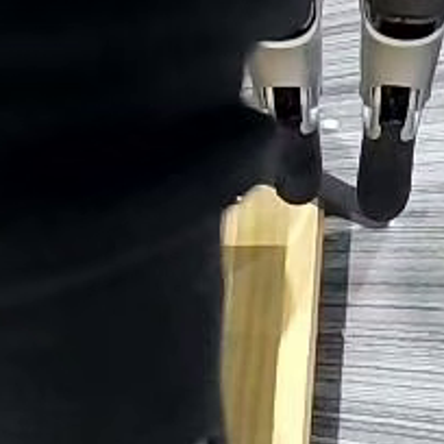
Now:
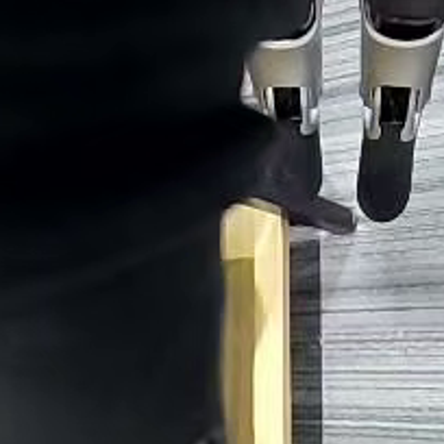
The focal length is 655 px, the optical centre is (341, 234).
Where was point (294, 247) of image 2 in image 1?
[327, 237]
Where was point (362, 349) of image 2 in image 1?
[385, 345]
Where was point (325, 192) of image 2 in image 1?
hidden
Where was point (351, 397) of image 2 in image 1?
[370, 393]
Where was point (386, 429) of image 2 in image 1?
[404, 428]
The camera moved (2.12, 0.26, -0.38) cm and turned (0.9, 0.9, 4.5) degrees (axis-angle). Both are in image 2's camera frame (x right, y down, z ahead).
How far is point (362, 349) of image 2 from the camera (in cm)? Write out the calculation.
Match in image 1: (385, 345)
Lens distortion: small
Without the rotation = (385, 345) rotated by (-0.9, -0.9, -4.5) degrees = (384, 352)
Parallax in x = 384 − 362 = 22 px
Pixels from centre = 384 − 341 = 43 px
Depth = (focal length × move right − pixels from centre × move ahead) ÷ parallax = (655 × 2.12 − 43 × (-0.38)) ÷ 22 = (1388.6 − (-16.34)) ÷ 22 = 1404.94 ÷ 22 = 63.9 cm
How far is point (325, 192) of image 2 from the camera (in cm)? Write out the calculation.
Match in image 1: hidden, so can't triangulate
Depth ≈ 68.3 cm
